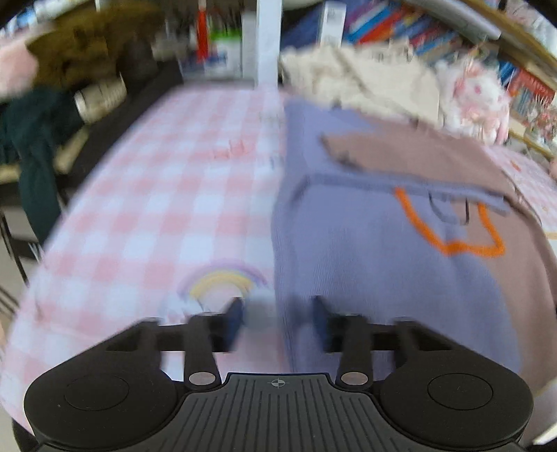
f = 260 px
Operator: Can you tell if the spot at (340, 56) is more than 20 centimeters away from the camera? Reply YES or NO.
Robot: YES.
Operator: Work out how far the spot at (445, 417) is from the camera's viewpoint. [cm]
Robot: The depth is 3.9 centimeters.
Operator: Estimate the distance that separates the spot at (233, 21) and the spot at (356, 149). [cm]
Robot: It's about 46.8 centimeters.
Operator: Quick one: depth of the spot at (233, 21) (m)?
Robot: The spot at (233, 21) sits about 0.431 meters away.
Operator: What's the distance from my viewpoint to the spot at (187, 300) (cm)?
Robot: 17.3 centimeters.
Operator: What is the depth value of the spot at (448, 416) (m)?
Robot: 0.039 meters.
